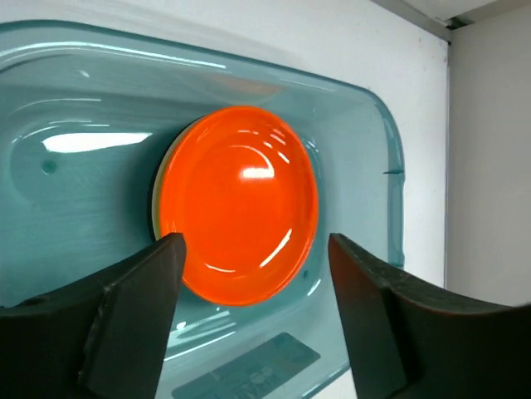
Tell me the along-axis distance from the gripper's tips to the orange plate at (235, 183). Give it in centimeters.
9.0 centimeters
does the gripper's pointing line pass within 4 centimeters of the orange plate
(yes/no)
no
